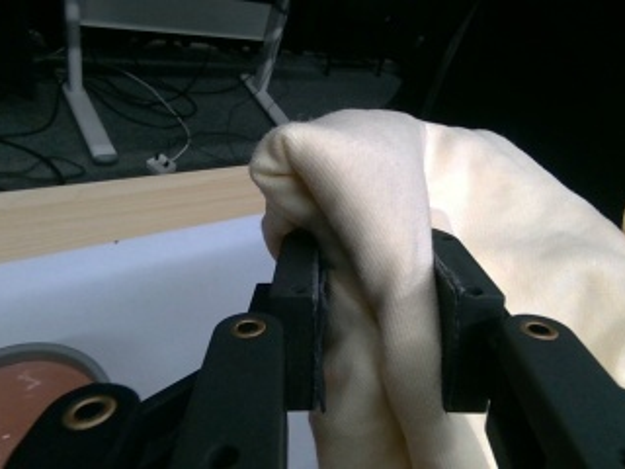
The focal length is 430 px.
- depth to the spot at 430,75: 5.1 feet
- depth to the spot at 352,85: 7.9 feet
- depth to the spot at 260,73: 6.2 feet
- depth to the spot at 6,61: 3.9 feet
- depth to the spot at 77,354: 0.7 feet
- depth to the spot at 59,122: 4.7 feet
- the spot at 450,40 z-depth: 4.8 feet
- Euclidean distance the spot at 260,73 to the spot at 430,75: 2.5 feet
